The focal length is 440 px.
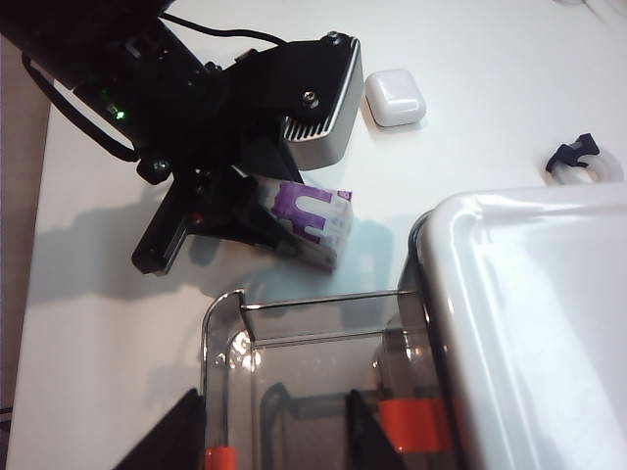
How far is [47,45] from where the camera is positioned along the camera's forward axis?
0.539ft

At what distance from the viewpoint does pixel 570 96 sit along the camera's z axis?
400 millimetres

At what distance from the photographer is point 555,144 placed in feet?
1.217

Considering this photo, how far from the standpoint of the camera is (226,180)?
0.231m

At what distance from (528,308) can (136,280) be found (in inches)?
10.00

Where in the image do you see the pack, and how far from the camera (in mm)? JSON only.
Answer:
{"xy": [315, 217], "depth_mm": 265}

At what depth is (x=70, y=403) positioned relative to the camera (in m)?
0.264

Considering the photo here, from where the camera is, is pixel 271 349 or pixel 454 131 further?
pixel 454 131

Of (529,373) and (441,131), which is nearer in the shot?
(529,373)

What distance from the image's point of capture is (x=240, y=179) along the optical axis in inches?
9.53

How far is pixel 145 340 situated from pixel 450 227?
217mm

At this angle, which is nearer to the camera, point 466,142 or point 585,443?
point 585,443

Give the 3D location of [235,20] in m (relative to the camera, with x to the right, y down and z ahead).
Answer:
(-0.084, -0.215, 0.452)

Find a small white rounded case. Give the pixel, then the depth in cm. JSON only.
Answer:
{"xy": [396, 96], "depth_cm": 36.9}

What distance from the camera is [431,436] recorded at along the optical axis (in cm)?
13.6

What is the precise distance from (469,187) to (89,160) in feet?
0.987

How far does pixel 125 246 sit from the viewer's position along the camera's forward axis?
31.8 cm

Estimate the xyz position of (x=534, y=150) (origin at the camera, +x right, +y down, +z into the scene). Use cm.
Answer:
(17.6, -6.8, 36.7)

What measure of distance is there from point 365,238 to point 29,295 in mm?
231

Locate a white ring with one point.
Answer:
(578, 157)
